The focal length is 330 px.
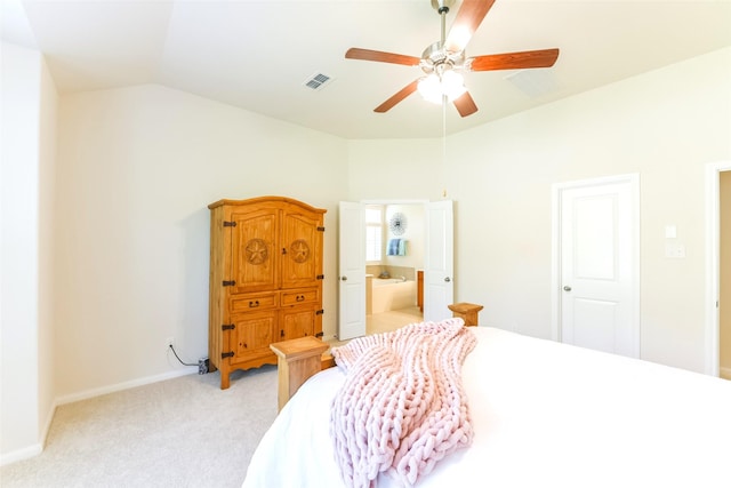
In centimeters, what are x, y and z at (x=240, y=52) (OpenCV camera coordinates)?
(-97, -149, 253)

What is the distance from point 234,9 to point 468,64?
1.52 meters

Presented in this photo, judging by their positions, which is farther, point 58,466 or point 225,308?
point 225,308

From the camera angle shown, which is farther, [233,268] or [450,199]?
[450,199]

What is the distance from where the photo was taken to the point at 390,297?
617 cm

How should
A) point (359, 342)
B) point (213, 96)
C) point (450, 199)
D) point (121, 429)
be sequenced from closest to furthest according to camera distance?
point (359, 342) < point (121, 429) < point (213, 96) < point (450, 199)

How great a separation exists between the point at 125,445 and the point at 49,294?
1224 millimetres

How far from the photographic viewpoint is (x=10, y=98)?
1.94 m

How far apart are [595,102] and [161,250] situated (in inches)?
172

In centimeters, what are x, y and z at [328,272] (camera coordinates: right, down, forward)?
(-50, 38, 436)

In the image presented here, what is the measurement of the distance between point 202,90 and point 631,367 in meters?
3.88

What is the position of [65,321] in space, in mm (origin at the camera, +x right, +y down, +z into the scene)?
(-2432, 630, 2639)

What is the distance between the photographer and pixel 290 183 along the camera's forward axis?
3.99 meters

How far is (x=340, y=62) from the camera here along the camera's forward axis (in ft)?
8.73

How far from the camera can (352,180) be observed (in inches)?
179

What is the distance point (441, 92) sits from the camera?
1.95 meters

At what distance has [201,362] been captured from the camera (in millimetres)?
3197

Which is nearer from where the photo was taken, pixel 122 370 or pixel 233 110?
pixel 122 370

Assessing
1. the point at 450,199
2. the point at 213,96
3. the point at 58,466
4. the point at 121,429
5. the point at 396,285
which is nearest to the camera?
the point at 58,466

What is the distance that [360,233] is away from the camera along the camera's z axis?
443cm

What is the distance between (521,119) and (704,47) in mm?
1449

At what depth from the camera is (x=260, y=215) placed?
312 centimetres

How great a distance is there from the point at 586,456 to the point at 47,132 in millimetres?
3370
